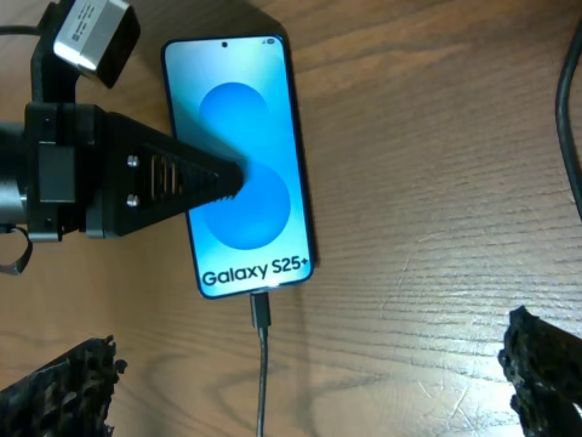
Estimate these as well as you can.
**Question:** Gripper needs to go left or right to reach the phone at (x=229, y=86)? Answer in a sentence.
**Answer:** To bring the tool in line with the phone, nudge it left.

**Question:** On the wrist camera, does the arm need to shift up or down to be pointed dead at the phone? Answer in a sentence.
**Answer:** For the fingers to point right at the phone, the wrist-cam view says move up.

